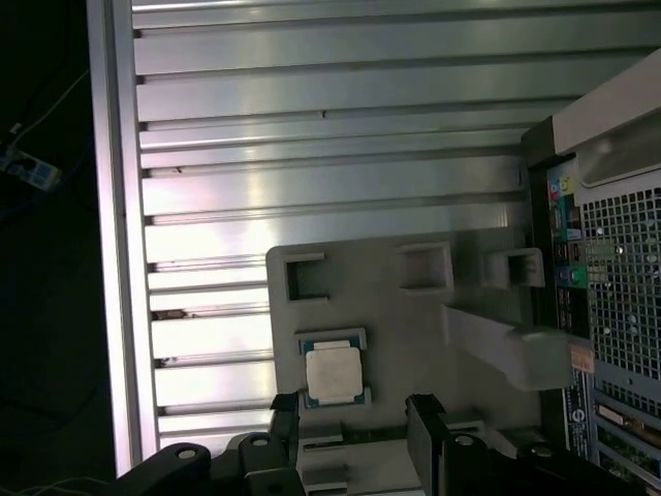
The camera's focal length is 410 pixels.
Question: Which of the cpu at column 333, row 373 or point column 29, row 196 is the shorter distance from the camera?
Answer: The nearer one is the cpu at column 333, row 373.

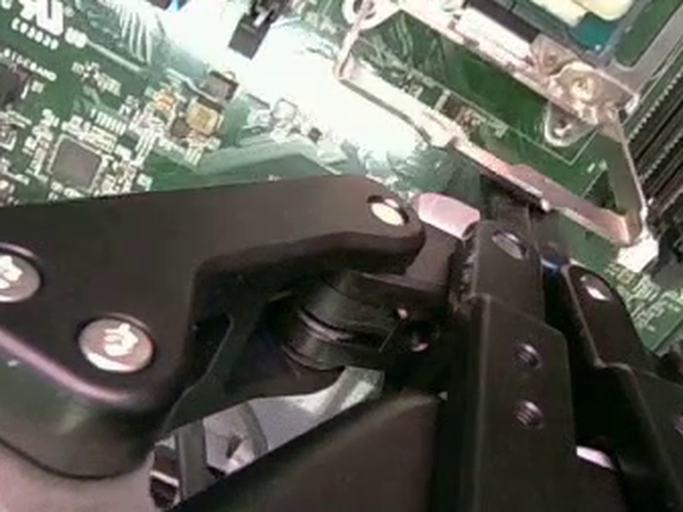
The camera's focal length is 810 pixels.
Question: Which of point column 651, row 254 or point column 631, row 342 is the shorter distance from the camera?
Answer: The nearer one is point column 631, row 342.

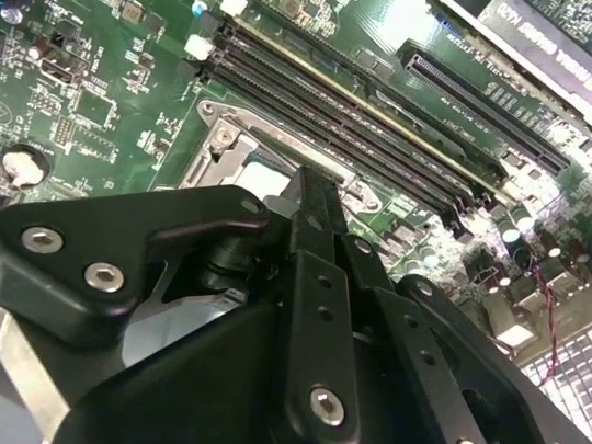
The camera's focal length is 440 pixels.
Question: Which of the cpu at column 262, row 182 or point column 230, row 8 is the shorter distance from the camera?
Answer: The nearer one is point column 230, row 8.

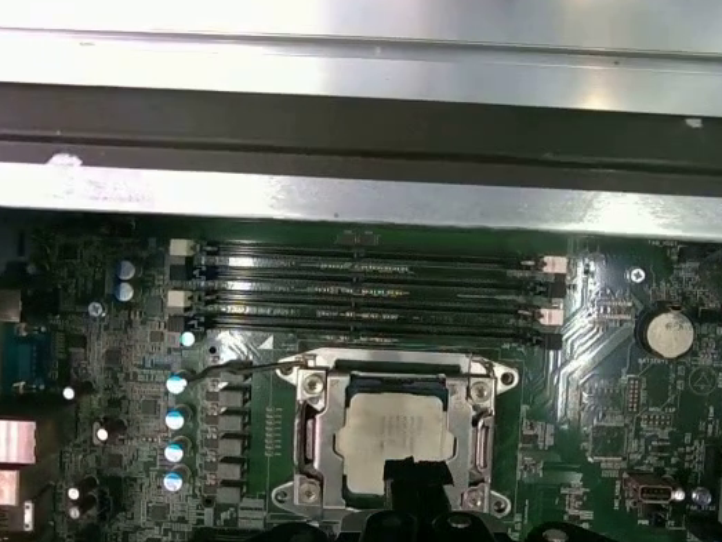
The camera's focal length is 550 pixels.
Question: Which of the metal-framed socket at column 312, row 422 or point column 80, row 200 is the shorter distance from the camera?
Answer: The nearer one is point column 80, row 200.

